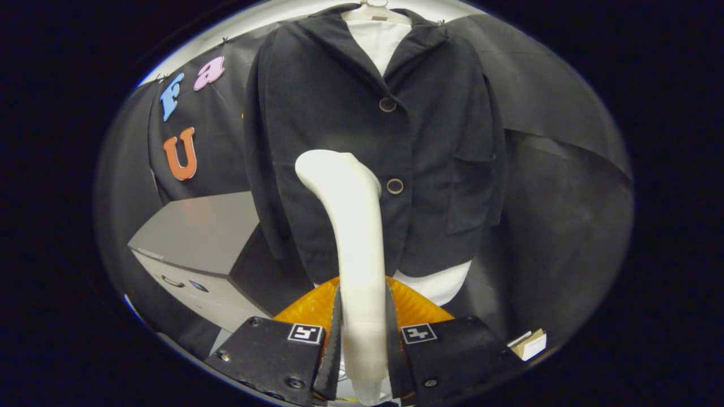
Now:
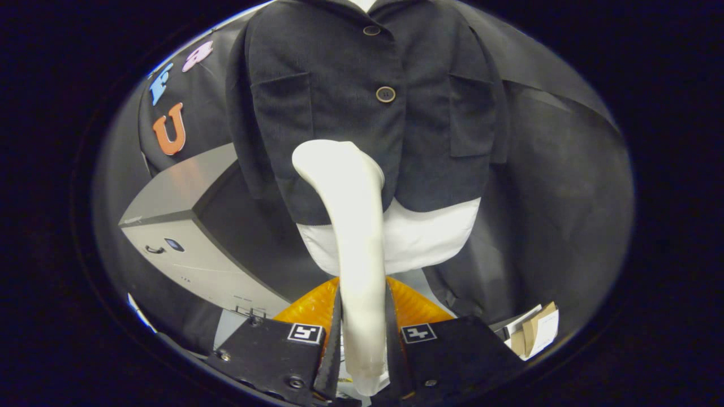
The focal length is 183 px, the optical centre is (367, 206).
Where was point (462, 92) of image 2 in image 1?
[464, 173]
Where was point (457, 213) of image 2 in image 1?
[450, 274]
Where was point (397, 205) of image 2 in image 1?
[400, 274]
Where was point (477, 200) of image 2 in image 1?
[468, 262]
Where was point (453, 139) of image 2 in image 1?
[450, 218]
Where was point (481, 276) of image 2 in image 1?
[476, 311]
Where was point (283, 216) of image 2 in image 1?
[297, 268]
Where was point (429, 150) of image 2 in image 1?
[428, 230]
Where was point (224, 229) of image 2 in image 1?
[253, 286]
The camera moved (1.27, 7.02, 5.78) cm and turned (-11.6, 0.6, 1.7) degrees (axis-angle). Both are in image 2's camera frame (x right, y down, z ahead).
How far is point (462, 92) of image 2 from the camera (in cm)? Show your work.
In image 1: (464, 173)
Lens distortion: too large to triangulate
Depth ≈ 17.4 cm
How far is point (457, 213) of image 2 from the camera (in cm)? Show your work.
In image 1: (450, 274)
Lens distortion: too large to triangulate
Depth ≈ 28.5 cm
